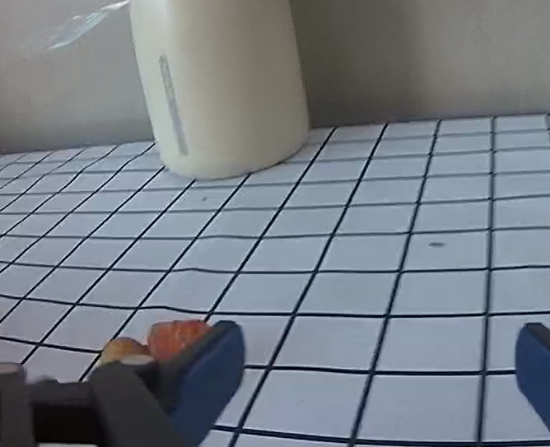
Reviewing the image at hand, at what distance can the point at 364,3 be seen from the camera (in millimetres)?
533

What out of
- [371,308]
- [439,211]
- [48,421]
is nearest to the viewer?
[48,421]

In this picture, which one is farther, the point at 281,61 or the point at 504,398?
the point at 281,61

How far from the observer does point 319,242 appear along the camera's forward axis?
0.376 meters

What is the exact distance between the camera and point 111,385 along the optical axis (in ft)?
0.295

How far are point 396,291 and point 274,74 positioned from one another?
235 millimetres

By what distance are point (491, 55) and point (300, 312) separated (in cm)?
33.3

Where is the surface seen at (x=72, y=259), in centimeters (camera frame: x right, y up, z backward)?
(-14.5, -2.6, -42.0)

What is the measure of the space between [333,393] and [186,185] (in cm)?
28.4

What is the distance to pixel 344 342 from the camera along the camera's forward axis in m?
0.282

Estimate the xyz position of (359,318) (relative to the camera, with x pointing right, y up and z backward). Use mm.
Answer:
(40, -47, -297)

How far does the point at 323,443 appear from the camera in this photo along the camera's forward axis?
22.9cm

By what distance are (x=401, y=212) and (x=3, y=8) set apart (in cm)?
57.1

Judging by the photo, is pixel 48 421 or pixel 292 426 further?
pixel 292 426

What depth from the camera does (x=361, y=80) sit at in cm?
56.5

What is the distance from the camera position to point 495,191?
384mm

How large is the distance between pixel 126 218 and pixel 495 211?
0.271 meters

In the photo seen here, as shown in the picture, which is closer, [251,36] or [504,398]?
[504,398]

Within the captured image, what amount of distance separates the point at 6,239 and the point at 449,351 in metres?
0.375

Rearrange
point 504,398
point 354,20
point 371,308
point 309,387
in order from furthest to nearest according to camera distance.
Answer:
1. point 354,20
2. point 371,308
3. point 309,387
4. point 504,398

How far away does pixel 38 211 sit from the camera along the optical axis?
1.696 feet

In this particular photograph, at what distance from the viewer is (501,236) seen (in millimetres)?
334

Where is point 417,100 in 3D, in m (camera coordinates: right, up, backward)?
(0.131, 0.115, -0.555)
